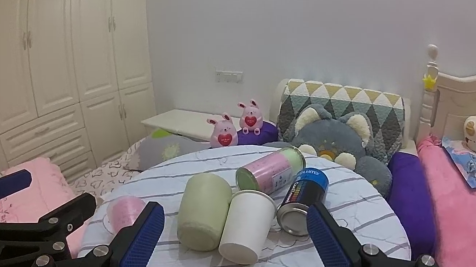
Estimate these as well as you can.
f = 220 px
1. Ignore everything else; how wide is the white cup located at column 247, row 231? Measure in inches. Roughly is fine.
~2 inches
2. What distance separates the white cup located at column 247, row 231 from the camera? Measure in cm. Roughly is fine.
~26 centimeters
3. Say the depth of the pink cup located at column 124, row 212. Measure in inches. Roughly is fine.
~11 inches
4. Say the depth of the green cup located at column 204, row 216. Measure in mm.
~282 millimeters
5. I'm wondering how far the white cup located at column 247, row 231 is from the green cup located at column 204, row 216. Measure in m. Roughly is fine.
~0.06 meters
